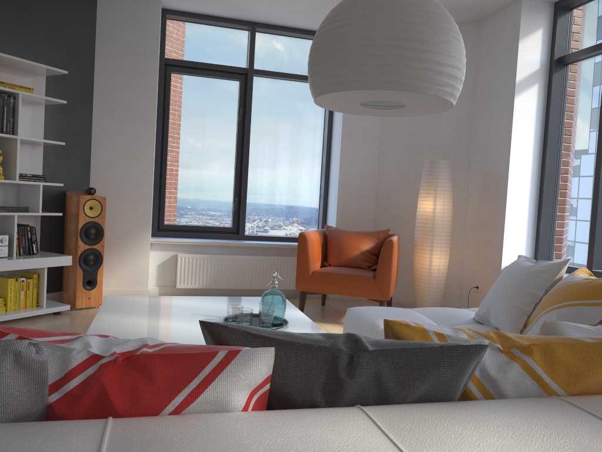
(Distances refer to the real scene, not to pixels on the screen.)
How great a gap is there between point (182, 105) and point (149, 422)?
526 cm

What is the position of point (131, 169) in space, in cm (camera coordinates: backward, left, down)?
(-515, 168, -55)

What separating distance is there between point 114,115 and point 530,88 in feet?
12.8

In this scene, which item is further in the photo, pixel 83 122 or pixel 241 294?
pixel 241 294

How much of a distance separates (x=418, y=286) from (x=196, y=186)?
103 inches

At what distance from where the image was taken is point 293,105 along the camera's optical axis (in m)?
6.01

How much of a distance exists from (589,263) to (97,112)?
459 cm

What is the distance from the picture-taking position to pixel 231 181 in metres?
5.88

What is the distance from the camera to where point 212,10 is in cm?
543

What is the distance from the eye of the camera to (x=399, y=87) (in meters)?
1.76

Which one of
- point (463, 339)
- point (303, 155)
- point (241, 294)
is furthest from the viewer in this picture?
point (303, 155)

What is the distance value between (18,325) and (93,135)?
77.0 inches

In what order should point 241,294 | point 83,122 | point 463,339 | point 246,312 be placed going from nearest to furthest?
1. point 463,339
2. point 246,312
3. point 83,122
4. point 241,294

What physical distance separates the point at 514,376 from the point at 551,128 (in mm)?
4262

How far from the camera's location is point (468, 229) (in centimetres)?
527

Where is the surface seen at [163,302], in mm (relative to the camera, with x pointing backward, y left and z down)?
(-2989, 790, 440)

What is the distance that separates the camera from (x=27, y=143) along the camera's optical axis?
4.46m

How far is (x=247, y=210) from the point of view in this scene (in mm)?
5943

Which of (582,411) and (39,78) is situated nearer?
(582,411)

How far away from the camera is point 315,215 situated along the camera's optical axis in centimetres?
615

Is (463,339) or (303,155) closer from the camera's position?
(463,339)

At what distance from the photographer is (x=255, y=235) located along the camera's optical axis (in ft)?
19.5

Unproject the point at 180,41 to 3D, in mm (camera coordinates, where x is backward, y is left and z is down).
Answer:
(-5643, 1301, -1995)
